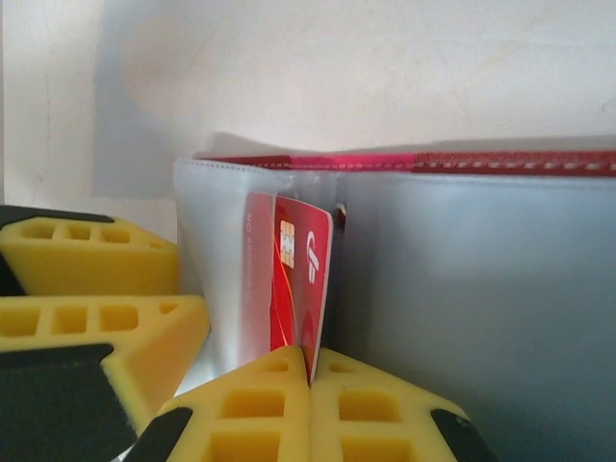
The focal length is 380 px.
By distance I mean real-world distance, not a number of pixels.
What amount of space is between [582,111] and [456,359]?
54 millimetres

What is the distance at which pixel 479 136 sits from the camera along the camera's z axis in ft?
0.25

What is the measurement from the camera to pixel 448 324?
0.272 ft

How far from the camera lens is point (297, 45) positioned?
0.364ft

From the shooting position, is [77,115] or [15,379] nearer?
[15,379]

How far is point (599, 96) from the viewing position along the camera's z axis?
0.06 m

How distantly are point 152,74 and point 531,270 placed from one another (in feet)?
0.57

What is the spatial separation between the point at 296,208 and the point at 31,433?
0.08 metres

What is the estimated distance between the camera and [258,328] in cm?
11.5

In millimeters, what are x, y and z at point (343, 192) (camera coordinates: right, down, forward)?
(10, -10, 101)

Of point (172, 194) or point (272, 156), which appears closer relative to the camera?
point (272, 156)

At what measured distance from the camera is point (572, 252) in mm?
67

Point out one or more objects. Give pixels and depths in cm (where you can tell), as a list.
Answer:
- red card (300, 274): 8.8 cm
- clear sleeve (217, 250)

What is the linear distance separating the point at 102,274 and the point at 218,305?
45 mm

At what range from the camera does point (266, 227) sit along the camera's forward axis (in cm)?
10.9

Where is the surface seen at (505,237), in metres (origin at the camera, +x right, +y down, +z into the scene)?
(0.039, 0.001, 0.074)

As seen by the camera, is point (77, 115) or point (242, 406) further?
point (77, 115)

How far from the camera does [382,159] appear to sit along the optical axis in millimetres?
93
